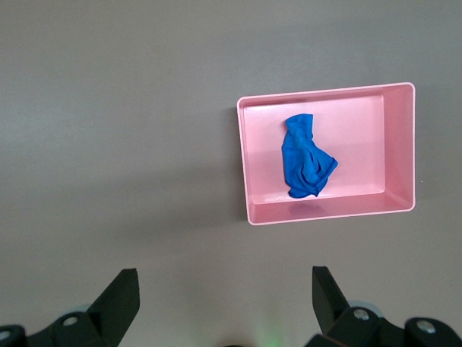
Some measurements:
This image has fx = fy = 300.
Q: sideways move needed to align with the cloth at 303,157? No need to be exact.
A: Right 0.13 meters
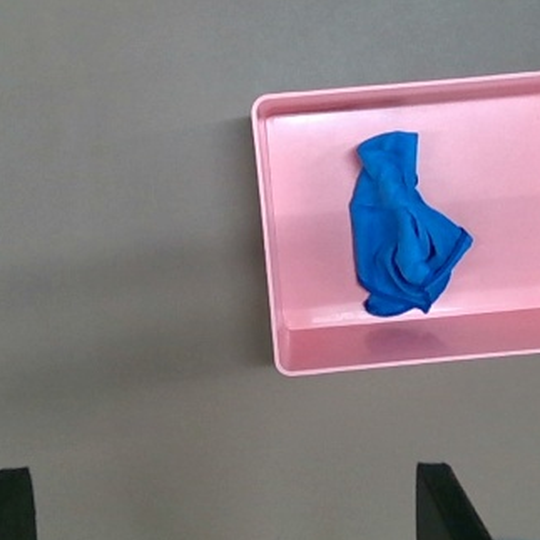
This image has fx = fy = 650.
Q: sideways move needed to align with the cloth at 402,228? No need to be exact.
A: Right 0.13 meters
